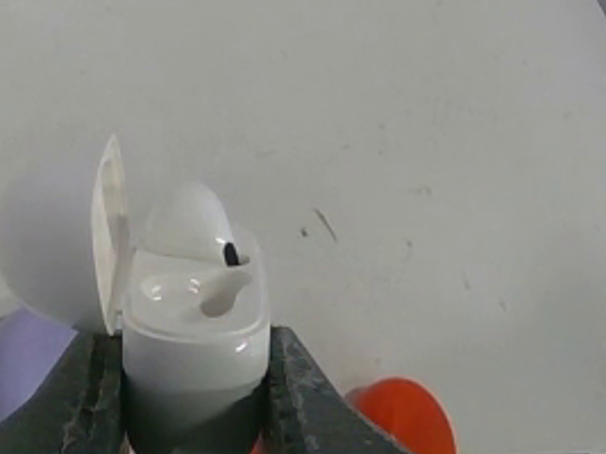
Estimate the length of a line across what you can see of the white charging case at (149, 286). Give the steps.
True size ≈ 4.8 cm
Opposite edges: (54, 160), (258, 429)
Size in pixels = √((258 - 54)² + (429 - 160)²) = 338 px
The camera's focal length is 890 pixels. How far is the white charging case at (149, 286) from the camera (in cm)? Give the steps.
Depth = focal length × true size / size in pixels = 890 × 4.8 / 338 = 12.6 cm
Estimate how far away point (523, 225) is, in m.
0.495
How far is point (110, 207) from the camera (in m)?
0.133
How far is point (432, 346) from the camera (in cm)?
39.5
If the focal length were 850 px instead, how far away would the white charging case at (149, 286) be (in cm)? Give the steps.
Depth = focal length × true size / size in pixels = 850 × 4.8 / 338 = 12.1 cm
